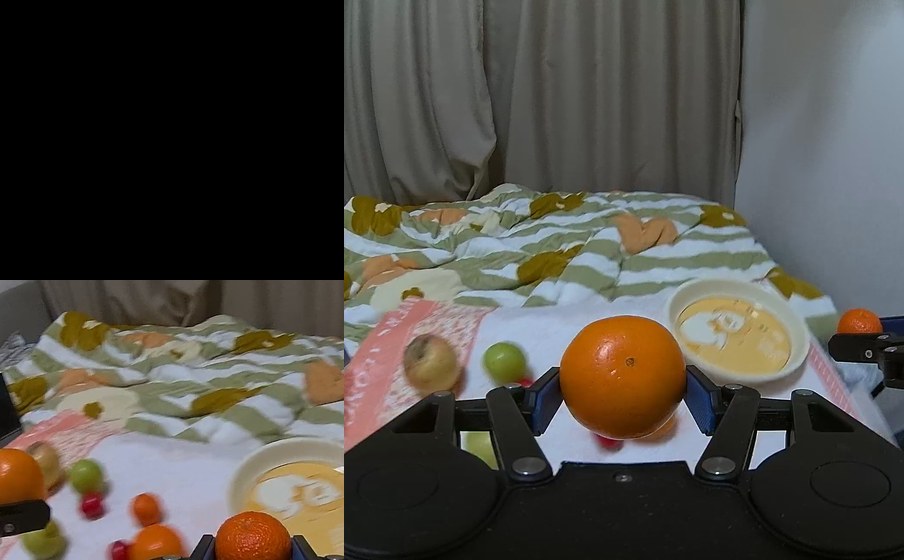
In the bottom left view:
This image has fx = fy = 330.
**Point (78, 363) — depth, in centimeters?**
Maybe 127 cm.

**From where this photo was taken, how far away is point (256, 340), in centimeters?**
126 cm from the camera.

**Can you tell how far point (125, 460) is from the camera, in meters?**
0.50 m from the camera.

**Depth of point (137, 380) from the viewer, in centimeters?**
I'd say 115 cm.

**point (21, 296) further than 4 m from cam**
No.

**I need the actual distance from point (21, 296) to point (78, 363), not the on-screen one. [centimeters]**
Around 77 cm, point to point.

